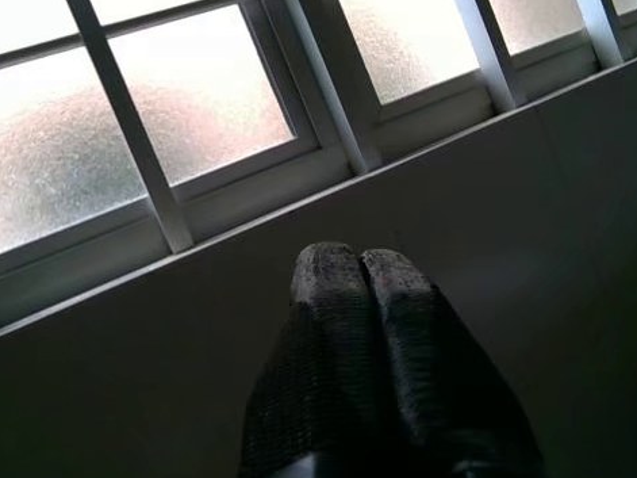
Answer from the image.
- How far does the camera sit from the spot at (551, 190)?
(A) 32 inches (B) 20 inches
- (B)
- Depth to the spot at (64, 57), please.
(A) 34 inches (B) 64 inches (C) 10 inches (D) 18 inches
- (D)
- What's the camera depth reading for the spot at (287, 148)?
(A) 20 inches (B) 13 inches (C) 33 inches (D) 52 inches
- (A)
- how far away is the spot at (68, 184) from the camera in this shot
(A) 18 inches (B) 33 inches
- (A)
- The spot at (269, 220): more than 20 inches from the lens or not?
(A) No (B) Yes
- (A)
